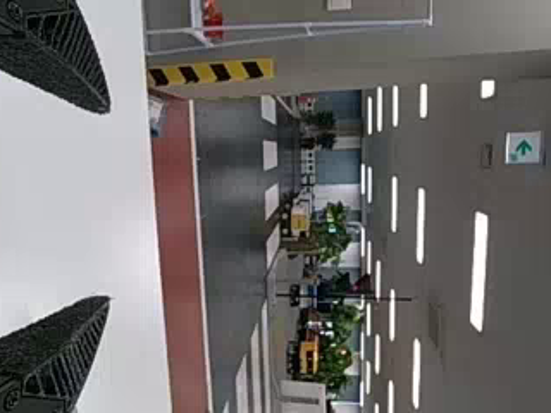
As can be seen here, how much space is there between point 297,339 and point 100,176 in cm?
1032.6

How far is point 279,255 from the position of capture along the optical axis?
8.432 m

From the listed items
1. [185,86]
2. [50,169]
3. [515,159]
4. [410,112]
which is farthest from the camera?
[410,112]

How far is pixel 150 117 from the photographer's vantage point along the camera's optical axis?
209.8cm

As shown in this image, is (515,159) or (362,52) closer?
(362,52)

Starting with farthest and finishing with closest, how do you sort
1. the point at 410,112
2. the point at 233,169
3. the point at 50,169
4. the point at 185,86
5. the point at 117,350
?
the point at 410,112, the point at 233,169, the point at 185,86, the point at 117,350, the point at 50,169

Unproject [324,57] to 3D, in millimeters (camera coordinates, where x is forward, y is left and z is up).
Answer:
(2051, -265, 817)

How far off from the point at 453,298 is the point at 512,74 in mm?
3439

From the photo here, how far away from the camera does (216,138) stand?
153.39 inches

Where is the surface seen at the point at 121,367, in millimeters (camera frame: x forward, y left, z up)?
(498, 211, -220)

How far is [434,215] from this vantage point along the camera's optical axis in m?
5.757

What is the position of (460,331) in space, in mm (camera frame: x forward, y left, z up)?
(4800, -2324, -1575)

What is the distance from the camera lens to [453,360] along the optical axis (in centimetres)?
506.1

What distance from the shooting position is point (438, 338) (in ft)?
18.668

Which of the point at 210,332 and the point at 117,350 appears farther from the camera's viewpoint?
the point at 210,332

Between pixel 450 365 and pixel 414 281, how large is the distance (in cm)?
202.6

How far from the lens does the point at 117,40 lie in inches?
19.26

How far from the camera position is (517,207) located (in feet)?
10.988

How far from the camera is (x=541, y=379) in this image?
304.0cm

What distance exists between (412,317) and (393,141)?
3.854m

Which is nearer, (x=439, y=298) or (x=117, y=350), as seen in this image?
(x=117, y=350)

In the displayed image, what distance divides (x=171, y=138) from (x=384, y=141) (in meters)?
7.808

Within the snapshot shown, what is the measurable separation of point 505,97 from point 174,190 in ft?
10.120
